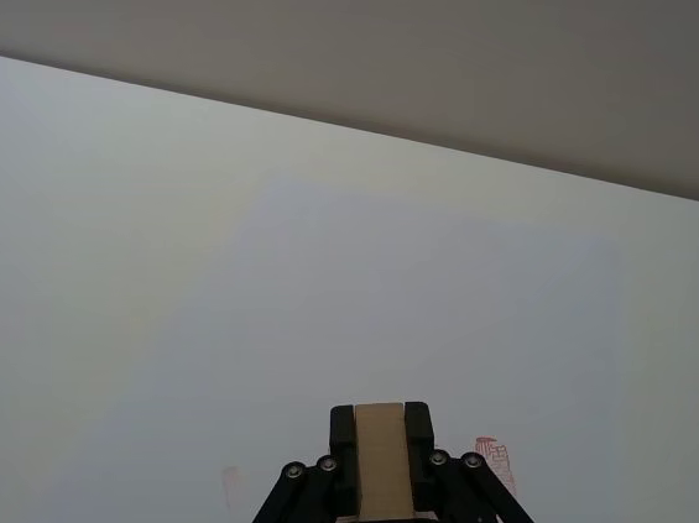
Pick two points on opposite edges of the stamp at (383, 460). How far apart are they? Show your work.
True span: about 1.5 cm
Opposite edges: (357, 462), (408, 460)
Apparent span = sqrt((408 - 357)^2 + (462 - 460)^2) = 51 px
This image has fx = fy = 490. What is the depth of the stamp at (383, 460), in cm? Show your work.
Distance = focal length * true span / apparent span = 490 * 1.5 / 51 = 14.4 cm
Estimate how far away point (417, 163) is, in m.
0.27
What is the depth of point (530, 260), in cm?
22.6
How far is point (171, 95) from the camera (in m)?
0.31
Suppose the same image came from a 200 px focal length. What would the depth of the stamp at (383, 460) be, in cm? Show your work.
Distance = focal length * true span / apparent span = 200 * 1.5 / 51 = 5.9 cm
